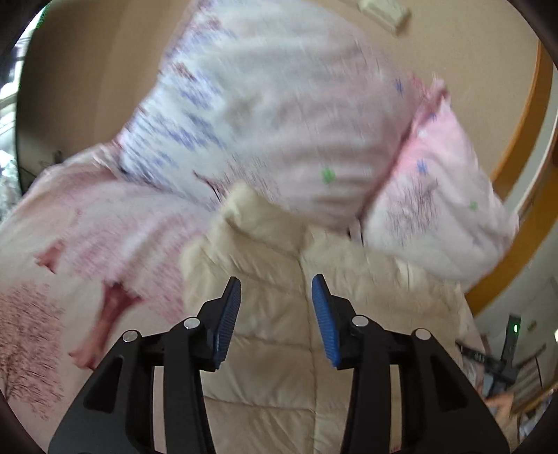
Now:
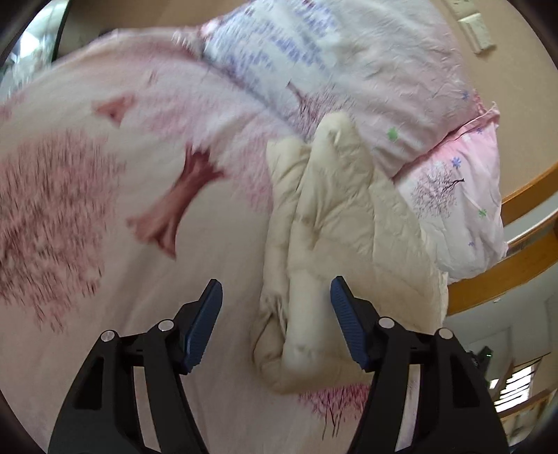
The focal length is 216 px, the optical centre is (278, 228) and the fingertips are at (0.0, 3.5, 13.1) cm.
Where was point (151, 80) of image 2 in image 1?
[77, 216]
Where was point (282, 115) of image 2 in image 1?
[207, 205]
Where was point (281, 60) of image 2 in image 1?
[179, 153]
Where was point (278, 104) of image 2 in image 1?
[198, 197]
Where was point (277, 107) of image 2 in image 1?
[198, 200]
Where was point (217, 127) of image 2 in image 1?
[131, 253]
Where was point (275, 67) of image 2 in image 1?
[176, 162]
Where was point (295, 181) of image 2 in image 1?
[201, 286]
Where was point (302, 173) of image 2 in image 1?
[204, 276]
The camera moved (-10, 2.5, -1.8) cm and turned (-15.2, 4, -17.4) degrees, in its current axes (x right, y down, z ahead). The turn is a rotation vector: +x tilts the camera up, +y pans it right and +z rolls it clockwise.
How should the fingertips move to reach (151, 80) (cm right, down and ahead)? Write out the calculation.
Same point in image 1: (77, 216)
Lens distortion: too large to triangulate
Estimated depth ≈ 15.2 cm
Right of the camera ≈ -12.9 cm
Down from the camera ≈ -15.0 cm
From the fingertips = (right, down, depth) - fingertips = (-12.9, -15.0, 15.2) - (0.0, 3.5, 13.1) = (-12.9, -18.5, 2.1) cm
If I closed now, would that point be between the fingertips? no
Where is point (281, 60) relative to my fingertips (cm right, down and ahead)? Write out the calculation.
Same point in image 1: (179, 153)
Lens distortion: too large to triangulate
Estimated depth ≈ 21.4 cm
Right of the camera ≈ 0.4 cm
Down from the camera ≈ -21.3 cm
From the fingertips = (right, down, depth) - fingertips = (0.4, -21.3, 21.4) - (0.0, 3.5, 13.1) = (0.4, -24.8, 8.3) cm
If I closed now, would that point be between the fingertips? no
